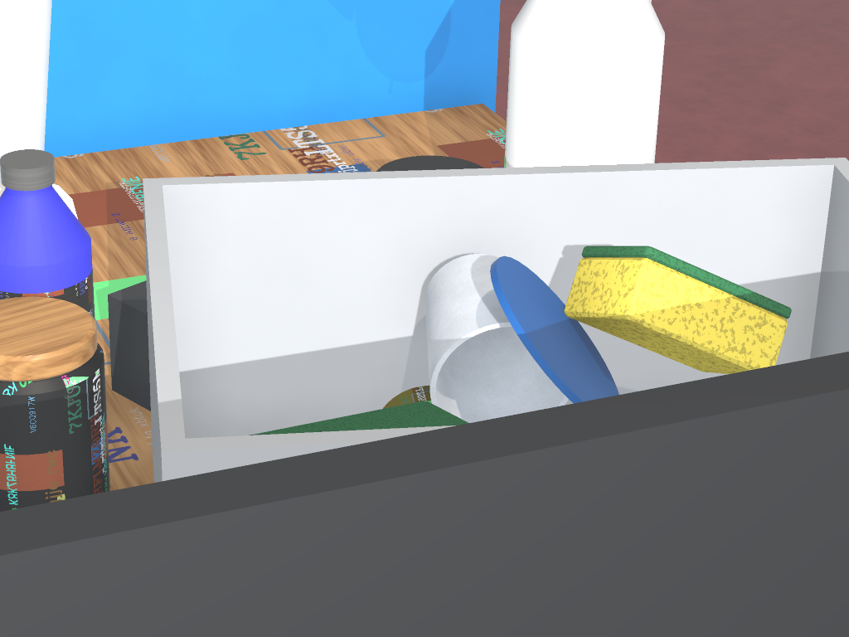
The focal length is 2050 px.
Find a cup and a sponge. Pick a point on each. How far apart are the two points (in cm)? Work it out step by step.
Cup: at (484, 359), depth ≈ 113.8 cm
Sponge: at (676, 309), depth ≈ 104.5 cm
Gap in the image plane ≈ 9.9 cm
Depth gap = 113.8 − 104.5 = 9.3 cm
Total distance = √(gap in the image plane² + depth gap²) = √(9.9² + 9.3²) = 13.6 cm
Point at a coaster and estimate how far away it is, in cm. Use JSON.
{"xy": [550, 333], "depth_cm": 104.1}
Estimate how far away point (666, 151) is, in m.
3.39
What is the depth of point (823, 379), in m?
0.59
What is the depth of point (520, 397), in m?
1.11
